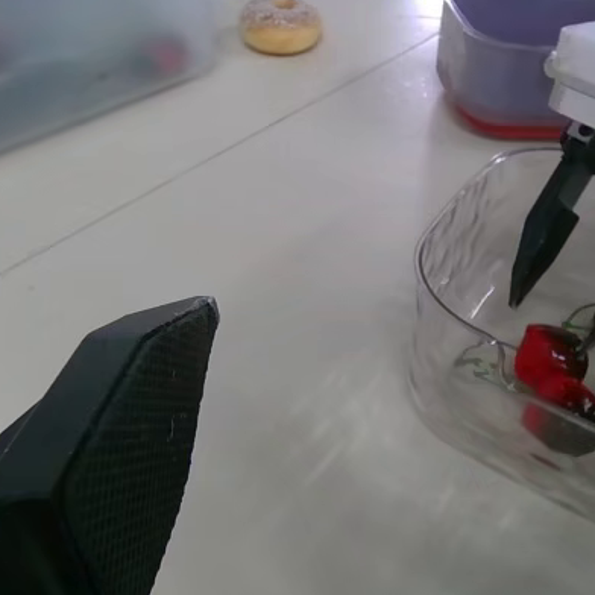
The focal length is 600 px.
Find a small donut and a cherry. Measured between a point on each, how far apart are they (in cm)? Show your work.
Small donut: pixel (280, 25), depth ≈ 54.0 cm
Cherry: pixel (550, 351), depth ≈ 25.2 cm
Gap across the image ≈ 30.1 cm
Depth gap = 54.0 - 25.2 = 28.8 cm
Distance = √(gap across the image² + depth gap²) = √(30.1² + 28.8²) = 41.7 cm
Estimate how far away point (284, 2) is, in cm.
57.0
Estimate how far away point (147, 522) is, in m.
0.07
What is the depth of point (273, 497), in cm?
22.3
